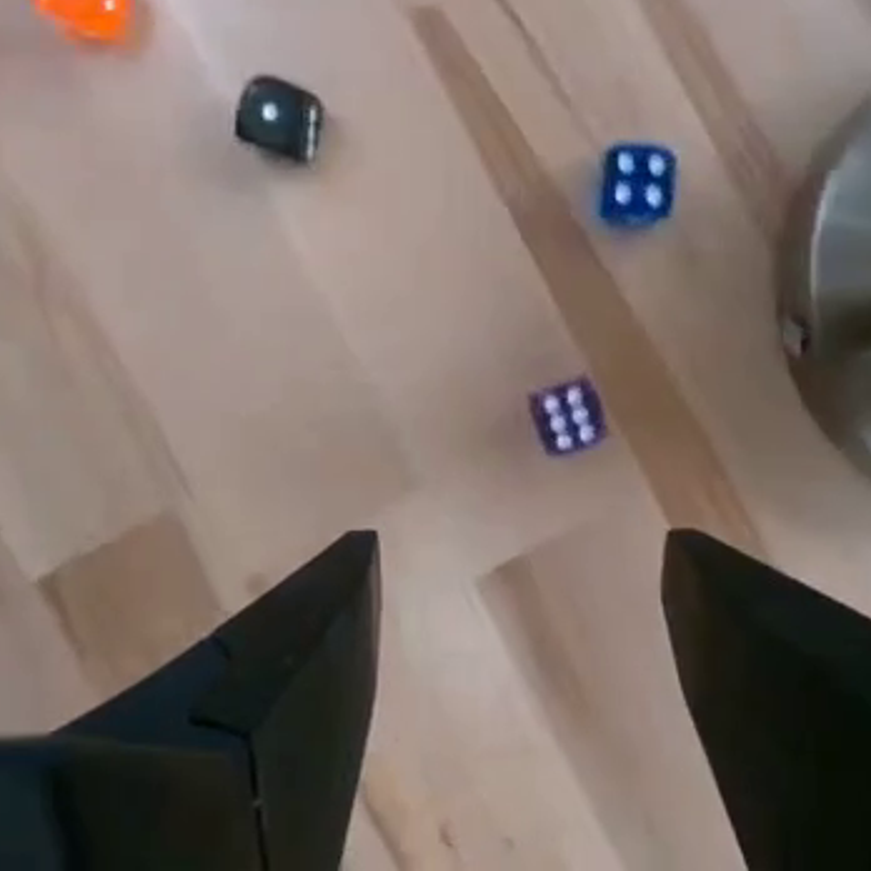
In this image, the purple die at (566, 406) sits on the gripper's right.
Measured at the fingertips, my distance to the black die at (281, 108) is 10.6 cm.
For the jaws to point directly at the orange die at (86, 11), the camera frame direction is up.
